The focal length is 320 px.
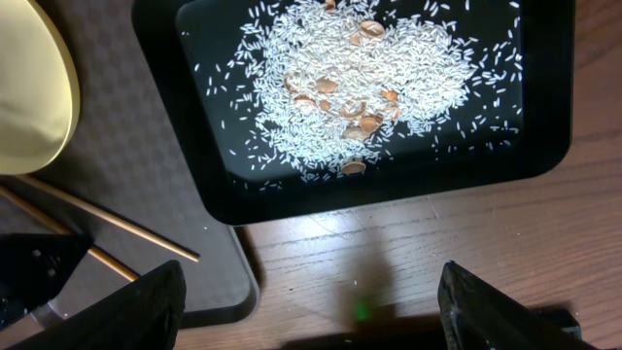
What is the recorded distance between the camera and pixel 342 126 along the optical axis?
0.850ft

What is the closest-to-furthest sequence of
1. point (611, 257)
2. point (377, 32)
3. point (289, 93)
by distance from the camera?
point (377, 32) < point (289, 93) < point (611, 257)

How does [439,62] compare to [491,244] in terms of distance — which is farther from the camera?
[491,244]

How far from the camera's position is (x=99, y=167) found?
308 millimetres

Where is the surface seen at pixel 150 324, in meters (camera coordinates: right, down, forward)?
(-0.042, 0.040, 0.082)

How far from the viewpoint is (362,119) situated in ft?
0.83

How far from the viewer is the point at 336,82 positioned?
0.25m

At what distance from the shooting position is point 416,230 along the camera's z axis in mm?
291

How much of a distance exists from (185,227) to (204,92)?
5.54 inches

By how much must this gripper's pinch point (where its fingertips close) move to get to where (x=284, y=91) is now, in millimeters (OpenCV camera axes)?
(-19, -101, 161)

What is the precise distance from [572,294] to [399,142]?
0.23 meters

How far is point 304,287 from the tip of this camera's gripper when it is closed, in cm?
25.2

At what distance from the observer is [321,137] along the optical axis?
266 millimetres

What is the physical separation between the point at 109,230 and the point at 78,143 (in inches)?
3.83

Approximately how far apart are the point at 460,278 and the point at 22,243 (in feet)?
1.12

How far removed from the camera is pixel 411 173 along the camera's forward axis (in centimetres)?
26.3

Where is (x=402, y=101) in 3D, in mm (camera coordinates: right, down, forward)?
(74, -56, 246)

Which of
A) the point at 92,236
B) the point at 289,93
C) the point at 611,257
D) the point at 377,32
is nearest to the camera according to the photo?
the point at 377,32

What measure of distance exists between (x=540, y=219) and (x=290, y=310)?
10.22 inches

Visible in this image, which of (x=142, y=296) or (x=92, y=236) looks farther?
(x=92, y=236)

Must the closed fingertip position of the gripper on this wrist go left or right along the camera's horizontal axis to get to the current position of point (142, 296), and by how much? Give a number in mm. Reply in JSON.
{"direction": "left", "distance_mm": 41}

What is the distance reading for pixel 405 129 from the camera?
0.25 meters

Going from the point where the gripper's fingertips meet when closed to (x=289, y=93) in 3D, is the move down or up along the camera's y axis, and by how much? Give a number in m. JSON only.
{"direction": "up", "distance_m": 0.099}

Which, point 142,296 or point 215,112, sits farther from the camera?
point 215,112

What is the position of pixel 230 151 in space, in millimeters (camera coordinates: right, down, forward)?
(-69, -20, 283)

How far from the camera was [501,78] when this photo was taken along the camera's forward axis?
9.14 inches

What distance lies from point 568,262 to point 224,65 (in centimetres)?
35.0
